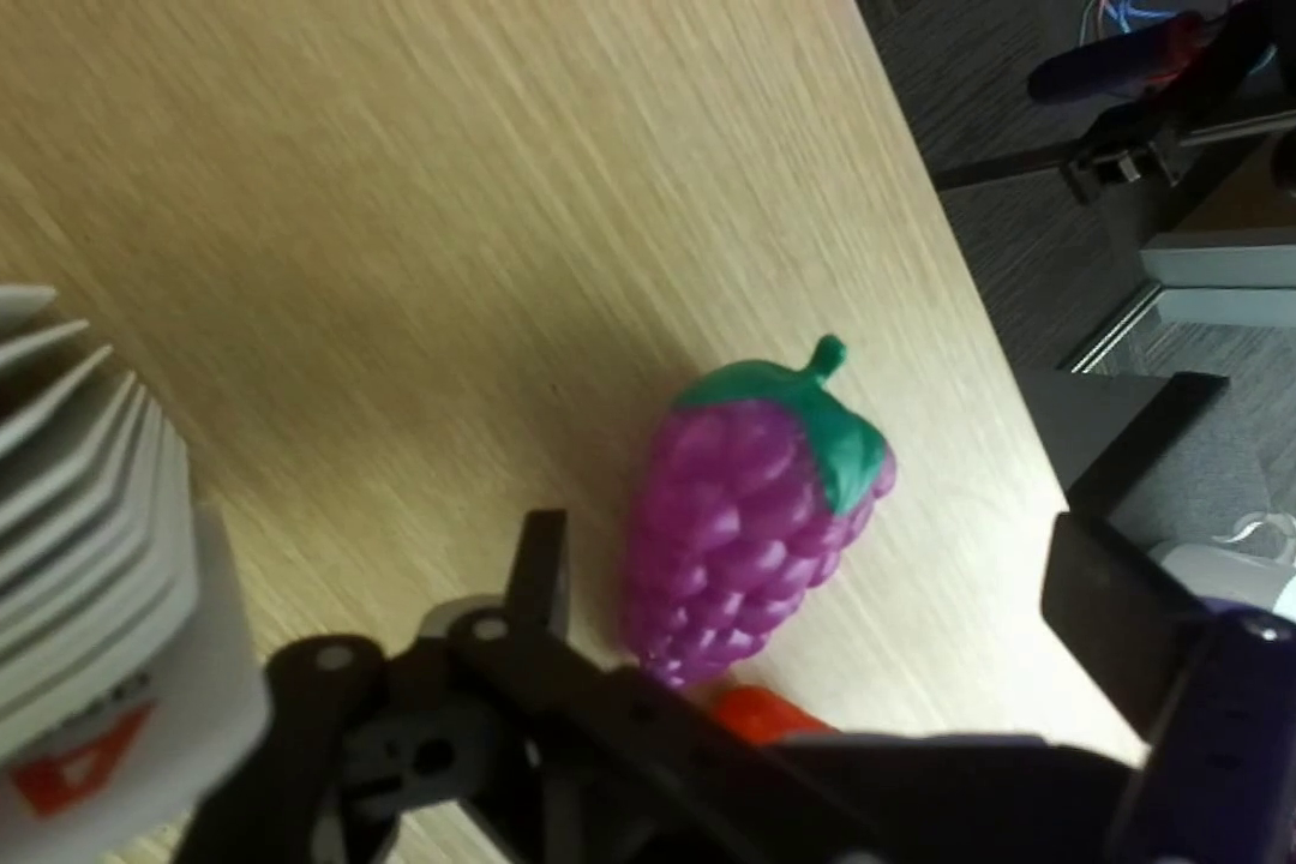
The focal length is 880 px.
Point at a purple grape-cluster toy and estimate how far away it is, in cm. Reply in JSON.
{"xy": [769, 478], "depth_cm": 16.4}
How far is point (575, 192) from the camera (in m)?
0.182
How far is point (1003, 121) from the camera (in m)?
1.265
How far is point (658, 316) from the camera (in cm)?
19.5
